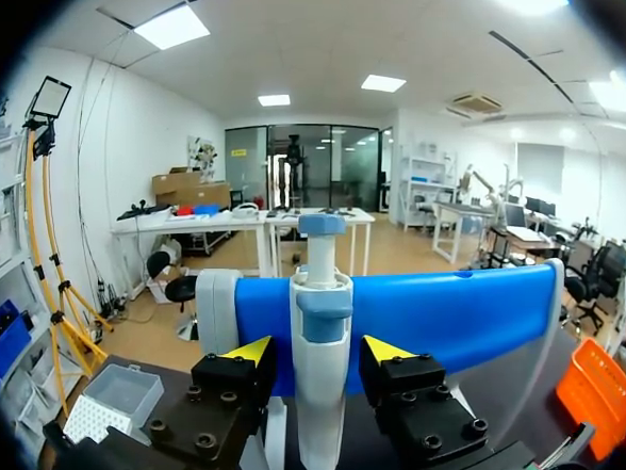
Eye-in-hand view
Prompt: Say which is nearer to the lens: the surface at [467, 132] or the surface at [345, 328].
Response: Of the two, the surface at [467, 132] and the surface at [345, 328], the one nearest the camera is the surface at [345, 328].

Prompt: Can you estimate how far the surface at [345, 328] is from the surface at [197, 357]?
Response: A straight line from the surface at [197, 357] to the surface at [345, 328] would be 1.56 metres long.

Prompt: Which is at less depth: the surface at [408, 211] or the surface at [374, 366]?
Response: Of the surface at [408, 211] and the surface at [374, 366], the lower depth value goes to the surface at [374, 366].

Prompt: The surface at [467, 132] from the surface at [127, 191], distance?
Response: The distance of the surface at [467, 132] from the surface at [127, 191] is about 6.19 metres.

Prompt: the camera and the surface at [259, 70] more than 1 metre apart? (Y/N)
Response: Y

